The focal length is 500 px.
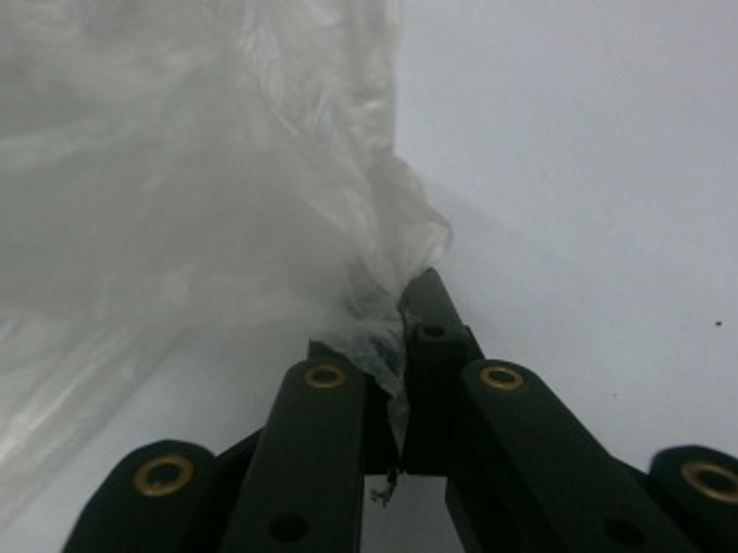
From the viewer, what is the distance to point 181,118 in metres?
0.139

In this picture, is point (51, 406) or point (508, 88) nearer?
point (51, 406)

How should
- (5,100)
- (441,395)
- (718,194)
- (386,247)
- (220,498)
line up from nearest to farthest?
(220,498) → (441,395) → (386,247) → (5,100) → (718,194)

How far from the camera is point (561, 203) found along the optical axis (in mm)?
152

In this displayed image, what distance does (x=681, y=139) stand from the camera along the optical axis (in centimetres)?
17.4

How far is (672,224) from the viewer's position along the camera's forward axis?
15.5 centimetres

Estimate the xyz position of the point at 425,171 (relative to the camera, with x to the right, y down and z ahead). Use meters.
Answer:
(0.016, -0.031, 0.149)

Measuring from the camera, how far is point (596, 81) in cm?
18.1

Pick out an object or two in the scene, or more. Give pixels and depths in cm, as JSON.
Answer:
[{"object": "bag", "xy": [79, 194], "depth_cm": 11.8}]

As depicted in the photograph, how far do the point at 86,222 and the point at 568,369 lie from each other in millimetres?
121

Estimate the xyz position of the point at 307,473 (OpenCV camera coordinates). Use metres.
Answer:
(-0.007, 0.021, 0.053)

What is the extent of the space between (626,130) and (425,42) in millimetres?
73

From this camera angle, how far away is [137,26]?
0.158m

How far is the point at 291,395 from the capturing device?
0.067 meters

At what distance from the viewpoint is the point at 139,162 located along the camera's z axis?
0.127 metres

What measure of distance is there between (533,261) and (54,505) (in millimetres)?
123

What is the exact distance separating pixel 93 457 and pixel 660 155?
0.181m

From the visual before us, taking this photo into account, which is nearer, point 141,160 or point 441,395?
point 441,395
